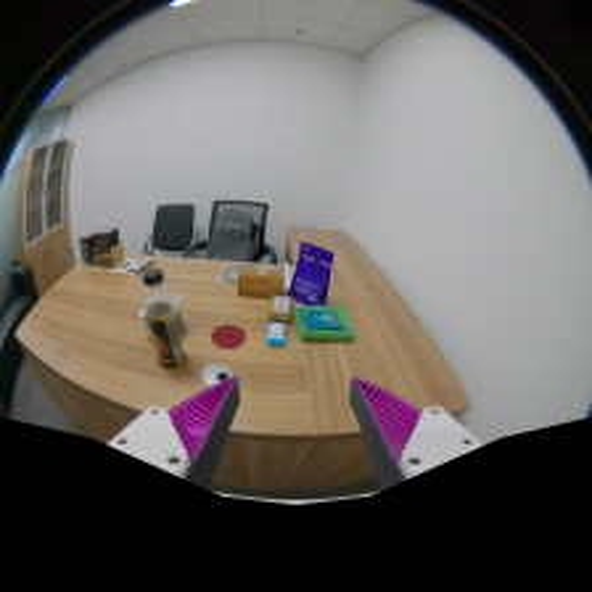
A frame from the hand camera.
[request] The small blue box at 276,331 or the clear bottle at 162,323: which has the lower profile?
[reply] the small blue box
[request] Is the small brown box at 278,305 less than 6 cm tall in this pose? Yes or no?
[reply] yes
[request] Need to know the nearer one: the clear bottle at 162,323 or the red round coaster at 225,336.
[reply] the clear bottle
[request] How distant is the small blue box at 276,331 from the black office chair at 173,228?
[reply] approximately 152.7 cm
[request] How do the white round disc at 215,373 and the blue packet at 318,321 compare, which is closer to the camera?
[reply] the white round disc
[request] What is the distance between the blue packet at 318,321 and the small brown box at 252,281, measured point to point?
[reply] approximately 25.5 cm
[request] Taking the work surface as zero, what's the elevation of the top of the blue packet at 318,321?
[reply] approximately 3.6 cm
